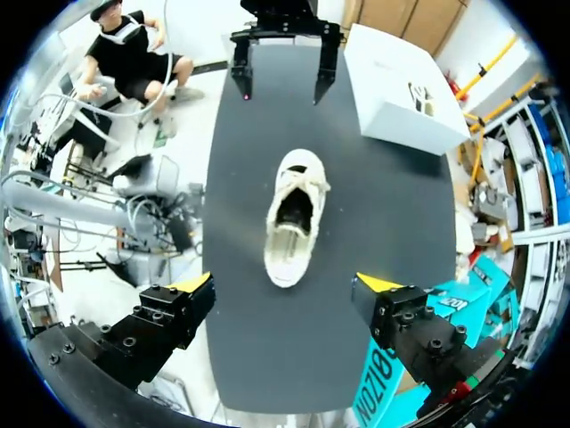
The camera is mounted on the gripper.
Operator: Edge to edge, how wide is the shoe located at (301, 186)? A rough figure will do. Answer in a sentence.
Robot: That'd be about 8 cm.
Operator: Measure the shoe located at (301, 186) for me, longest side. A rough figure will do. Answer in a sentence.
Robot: It measures roughly 26 cm.
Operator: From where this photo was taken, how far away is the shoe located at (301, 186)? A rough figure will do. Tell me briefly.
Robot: Approximately 32 cm.
